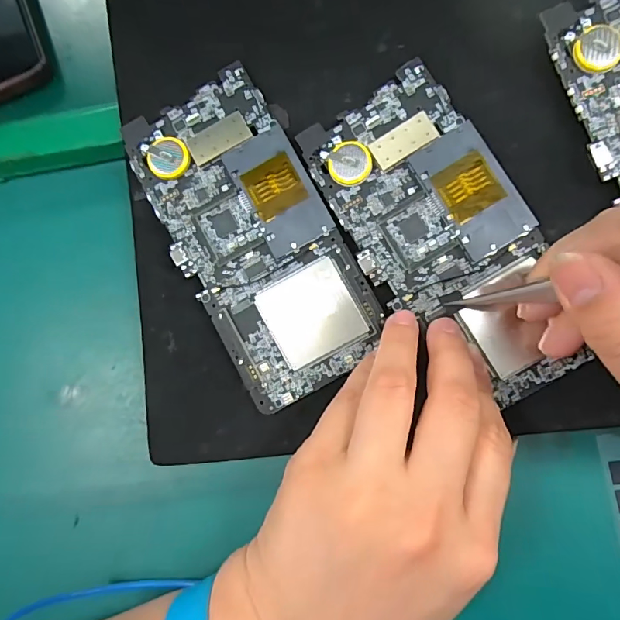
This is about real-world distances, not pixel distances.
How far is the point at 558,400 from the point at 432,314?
6.6cm

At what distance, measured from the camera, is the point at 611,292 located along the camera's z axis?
131 mm

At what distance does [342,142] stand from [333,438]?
0.14m

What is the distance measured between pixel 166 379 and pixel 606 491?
209mm

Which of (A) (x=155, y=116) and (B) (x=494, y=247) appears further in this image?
(A) (x=155, y=116)

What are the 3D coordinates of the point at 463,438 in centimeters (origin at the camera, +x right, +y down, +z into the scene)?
(5.2, 4.4, 15.1)

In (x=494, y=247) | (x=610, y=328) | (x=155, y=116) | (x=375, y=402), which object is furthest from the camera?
(x=155, y=116)

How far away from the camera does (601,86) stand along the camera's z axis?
0.649ft

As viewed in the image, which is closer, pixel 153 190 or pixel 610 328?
pixel 610 328

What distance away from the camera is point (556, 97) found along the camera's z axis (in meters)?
0.20

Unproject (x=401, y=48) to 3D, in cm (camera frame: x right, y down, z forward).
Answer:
(4.4, -12.6, 21.3)

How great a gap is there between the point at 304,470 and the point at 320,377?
0.06 m

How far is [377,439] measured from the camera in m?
0.15

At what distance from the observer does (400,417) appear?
0.511ft

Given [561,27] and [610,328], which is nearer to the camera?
[610,328]

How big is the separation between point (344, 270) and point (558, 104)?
0.405 feet

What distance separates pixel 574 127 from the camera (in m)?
0.20

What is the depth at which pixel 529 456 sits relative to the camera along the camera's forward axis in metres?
0.21

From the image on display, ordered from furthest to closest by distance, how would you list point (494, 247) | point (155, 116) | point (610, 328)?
point (155, 116) > point (494, 247) > point (610, 328)

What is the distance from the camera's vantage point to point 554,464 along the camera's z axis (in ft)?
0.68

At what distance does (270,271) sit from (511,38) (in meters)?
0.16

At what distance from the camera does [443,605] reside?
141 mm

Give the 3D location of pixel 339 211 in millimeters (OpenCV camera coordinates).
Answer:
(14, -46, 209)
